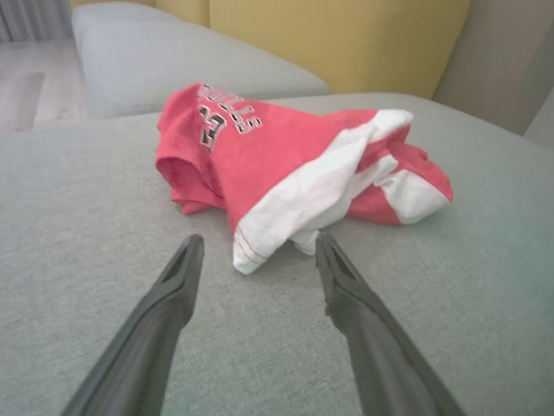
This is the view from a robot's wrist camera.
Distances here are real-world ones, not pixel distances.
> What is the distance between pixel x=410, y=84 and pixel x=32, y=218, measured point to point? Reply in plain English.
Somewhere around 86.0 centimetres.
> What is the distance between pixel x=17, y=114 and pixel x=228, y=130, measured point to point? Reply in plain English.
Somewhere around 160.8 centimetres.
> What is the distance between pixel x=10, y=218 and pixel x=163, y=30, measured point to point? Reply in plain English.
Somewhere around 108.1 centimetres.
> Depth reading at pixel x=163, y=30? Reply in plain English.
I'd say 101.2 centimetres.
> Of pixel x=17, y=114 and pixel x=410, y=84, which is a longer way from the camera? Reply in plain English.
pixel x=17, y=114
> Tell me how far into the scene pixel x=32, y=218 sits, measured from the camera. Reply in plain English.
Roughly 18.6 centimetres from the viewpoint.
